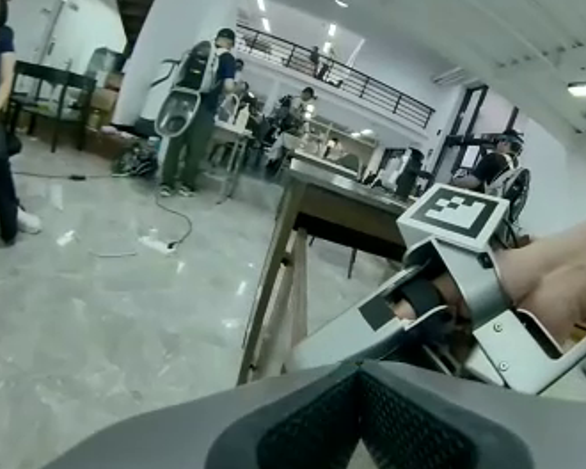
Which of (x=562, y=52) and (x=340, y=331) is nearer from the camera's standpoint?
(x=340, y=331)

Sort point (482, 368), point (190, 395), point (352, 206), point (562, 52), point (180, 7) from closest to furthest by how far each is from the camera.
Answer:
1. point (482, 368)
2. point (352, 206)
3. point (190, 395)
4. point (562, 52)
5. point (180, 7)

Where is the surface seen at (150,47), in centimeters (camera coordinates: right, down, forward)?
(-172.4, -207.6, 261.5)

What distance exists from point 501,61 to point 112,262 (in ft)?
14.058

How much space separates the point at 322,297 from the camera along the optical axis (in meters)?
1.647

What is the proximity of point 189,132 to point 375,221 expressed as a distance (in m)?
2.327

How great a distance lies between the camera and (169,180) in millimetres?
2481

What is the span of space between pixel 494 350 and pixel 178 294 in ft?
4.346

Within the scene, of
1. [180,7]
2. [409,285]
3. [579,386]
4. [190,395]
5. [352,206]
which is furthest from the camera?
[180,7]

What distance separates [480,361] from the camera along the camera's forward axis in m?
0.115

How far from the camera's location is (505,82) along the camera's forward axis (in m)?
2.504

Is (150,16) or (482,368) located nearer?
(482,368)

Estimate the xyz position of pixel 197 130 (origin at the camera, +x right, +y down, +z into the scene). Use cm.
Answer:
(-87.3, -91.4, 232.7)

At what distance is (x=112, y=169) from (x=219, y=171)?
112.5 centimetres

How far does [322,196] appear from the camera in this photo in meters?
0.457

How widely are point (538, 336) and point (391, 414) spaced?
10.7 centimetres

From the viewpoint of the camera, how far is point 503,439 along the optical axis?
0.134 feet

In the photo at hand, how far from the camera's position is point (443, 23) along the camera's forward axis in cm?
226.4

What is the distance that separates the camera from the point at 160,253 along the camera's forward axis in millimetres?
1530

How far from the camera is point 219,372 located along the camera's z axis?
915mm

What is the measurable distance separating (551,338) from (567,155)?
503.4 centimetres

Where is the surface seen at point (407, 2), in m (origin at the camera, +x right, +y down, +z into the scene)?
(1.134, -2.605, 2.208)

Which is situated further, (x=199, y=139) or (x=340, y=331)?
(x=199, y=139)
